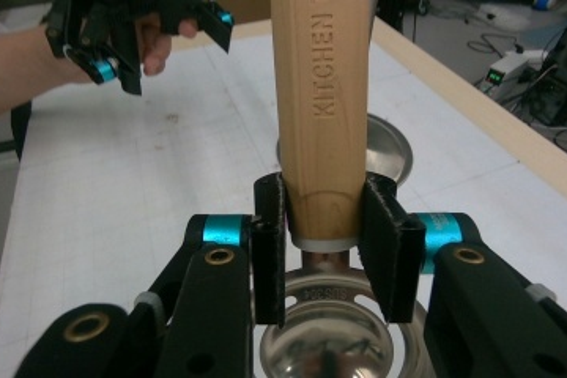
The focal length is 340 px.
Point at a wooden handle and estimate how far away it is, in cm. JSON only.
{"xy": [320, 27], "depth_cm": 8.5}
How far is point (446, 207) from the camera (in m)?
0.318
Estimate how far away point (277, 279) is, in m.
0.076
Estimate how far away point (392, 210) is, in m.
0.082
